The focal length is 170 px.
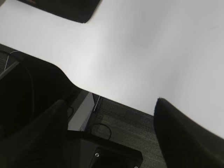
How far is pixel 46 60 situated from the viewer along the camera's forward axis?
0.311 m

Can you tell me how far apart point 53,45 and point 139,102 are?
188mm

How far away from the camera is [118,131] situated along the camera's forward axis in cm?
110.8

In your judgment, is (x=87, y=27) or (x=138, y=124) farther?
(x=138, y=124)

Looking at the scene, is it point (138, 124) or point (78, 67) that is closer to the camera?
point (78, 67)

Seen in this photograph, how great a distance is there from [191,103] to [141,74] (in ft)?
0.357

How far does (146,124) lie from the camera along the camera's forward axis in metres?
1.089

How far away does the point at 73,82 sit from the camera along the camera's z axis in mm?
319

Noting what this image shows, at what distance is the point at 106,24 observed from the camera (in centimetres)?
29.3

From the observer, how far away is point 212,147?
0.219ft

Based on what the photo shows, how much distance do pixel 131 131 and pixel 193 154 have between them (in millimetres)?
1084

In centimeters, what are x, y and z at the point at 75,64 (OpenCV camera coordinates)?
(-6.7, -2.4, 31.1)

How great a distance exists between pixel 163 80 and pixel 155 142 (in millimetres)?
929

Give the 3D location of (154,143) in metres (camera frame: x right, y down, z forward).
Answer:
(0.272, 0.430, 1.124)

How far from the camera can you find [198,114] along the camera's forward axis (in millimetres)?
327

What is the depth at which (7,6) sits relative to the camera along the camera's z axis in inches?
11.45
